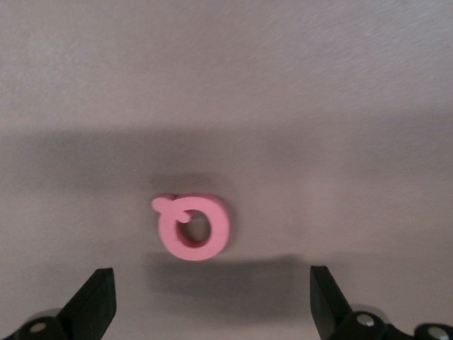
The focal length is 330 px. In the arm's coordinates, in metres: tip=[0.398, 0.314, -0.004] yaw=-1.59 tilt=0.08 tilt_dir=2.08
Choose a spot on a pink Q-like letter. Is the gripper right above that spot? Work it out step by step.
Pink Q-like letter: pixel (174, 208)
Spot straight below the gripper: (213, 270)
Gap right in the picture ≈ -0.016 m
Gap up in the picture ≈ 0.036 m
Picture right, in the arm's axes = (cos(yaw), sin(yaw)) = (cos(-1.59), sin(-1.59)) = (-0.019, -1.000)
Picture up, in the arm's axes = (-sin(yaw), cos(yaw)) = (1.000, -0.019)
Move = gap right · picture right + gap up · picture up = -0.016 · (-0.019, -1.000) + 0.036 · (1.000, -0.019) = (0.036, 0.015) m
New position = tip + move = (0.398, 0.314) + (0.036, 0.015) = (0.434, 0.329) m
Length of the move = √(0.036² + 0.015²) = 0.039 m
Lined up (within 0.02 m)? 0.039 ≥ 0.02, so no
